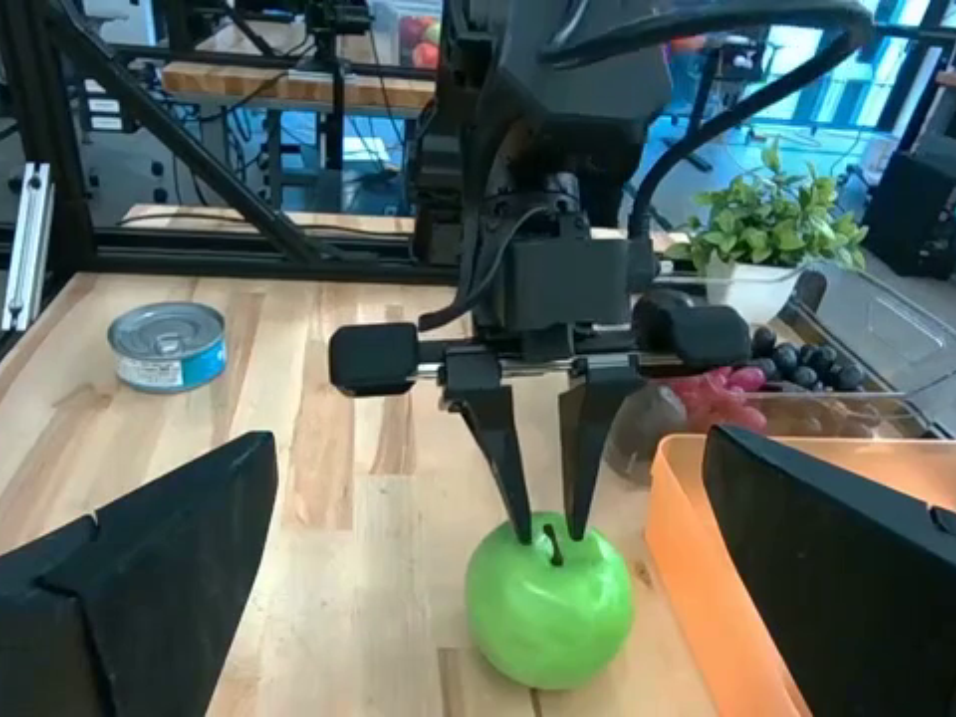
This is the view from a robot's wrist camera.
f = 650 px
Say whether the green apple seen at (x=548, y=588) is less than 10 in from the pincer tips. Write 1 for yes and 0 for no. 1
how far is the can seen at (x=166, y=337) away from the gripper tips around 444 mm
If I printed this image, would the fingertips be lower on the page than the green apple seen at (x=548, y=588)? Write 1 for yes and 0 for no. 0
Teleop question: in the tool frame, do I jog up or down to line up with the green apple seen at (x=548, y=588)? down
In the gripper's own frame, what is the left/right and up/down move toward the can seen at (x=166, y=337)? 224 mm left; 106 mm down
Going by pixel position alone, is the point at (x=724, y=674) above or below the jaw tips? below
